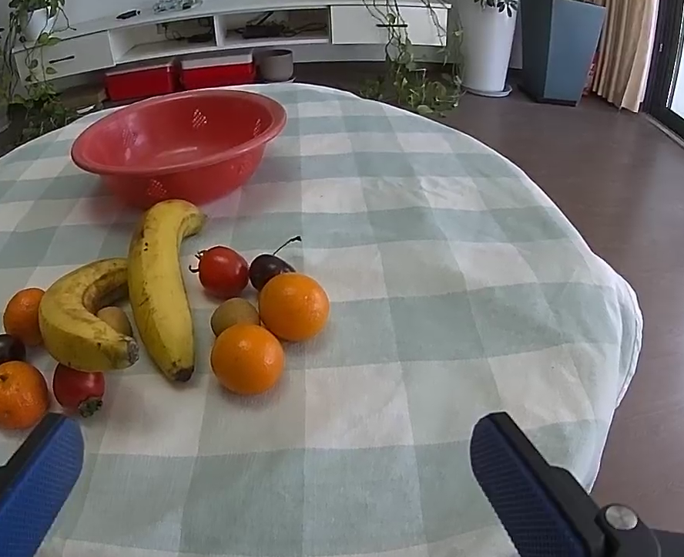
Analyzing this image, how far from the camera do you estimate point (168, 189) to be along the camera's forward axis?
1.104 feet

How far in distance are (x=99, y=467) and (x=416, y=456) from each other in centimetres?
15.3

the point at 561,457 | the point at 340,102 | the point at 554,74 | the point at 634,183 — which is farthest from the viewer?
the point at 554,74

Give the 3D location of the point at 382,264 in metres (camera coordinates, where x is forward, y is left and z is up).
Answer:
(0.319, -0.027, 0.009)

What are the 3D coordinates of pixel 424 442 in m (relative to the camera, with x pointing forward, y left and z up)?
(0.217, -0.041, -0.078)

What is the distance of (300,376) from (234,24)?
212.6 cm

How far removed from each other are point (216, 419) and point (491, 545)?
0.473 ft

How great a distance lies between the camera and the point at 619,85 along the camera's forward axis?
200.6 cm

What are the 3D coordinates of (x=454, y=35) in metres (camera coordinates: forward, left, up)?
(1.886, -0.533, 1.078)

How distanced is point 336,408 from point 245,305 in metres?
0.077

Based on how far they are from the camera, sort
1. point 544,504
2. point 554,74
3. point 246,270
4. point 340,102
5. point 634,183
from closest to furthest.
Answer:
point 544,504
point 246,270
point 340,102
point 634,183
point 554,74

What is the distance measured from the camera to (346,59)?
223.4cm

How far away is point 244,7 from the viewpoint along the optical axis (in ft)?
5.785

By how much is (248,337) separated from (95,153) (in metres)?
0.257

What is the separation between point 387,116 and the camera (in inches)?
21.30

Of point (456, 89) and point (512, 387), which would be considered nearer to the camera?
point (512, 387)

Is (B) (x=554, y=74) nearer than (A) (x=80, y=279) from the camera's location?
No

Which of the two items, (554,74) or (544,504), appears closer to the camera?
(544,504)

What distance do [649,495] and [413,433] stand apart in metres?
0.850

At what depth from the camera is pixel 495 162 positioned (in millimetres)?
454

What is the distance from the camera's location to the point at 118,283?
0.273 meters

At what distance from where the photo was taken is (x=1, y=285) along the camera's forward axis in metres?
0.294

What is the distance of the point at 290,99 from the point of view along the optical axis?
58.4 centimetres
